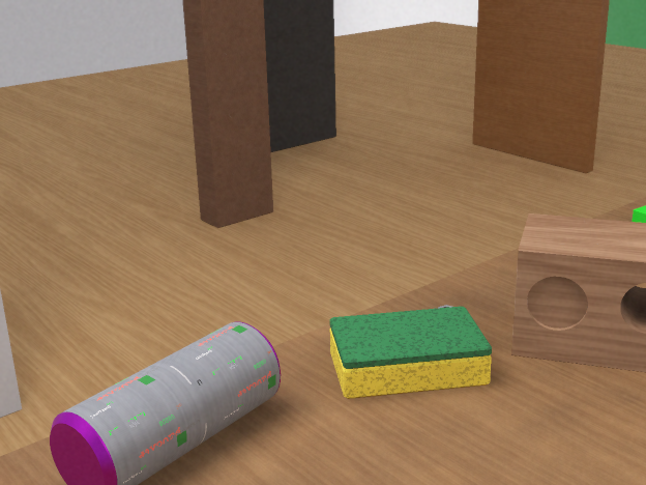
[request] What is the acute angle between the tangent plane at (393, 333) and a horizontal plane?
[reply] 0 degrees
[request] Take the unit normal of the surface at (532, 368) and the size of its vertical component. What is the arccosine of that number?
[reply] 0 degrees
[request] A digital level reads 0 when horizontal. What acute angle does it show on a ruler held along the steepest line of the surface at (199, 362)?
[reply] 20 degrees
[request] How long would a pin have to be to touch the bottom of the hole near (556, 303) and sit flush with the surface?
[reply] 0.003 m
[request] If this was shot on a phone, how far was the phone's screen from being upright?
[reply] 22 degrees
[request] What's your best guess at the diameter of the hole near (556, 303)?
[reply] 0.039 m
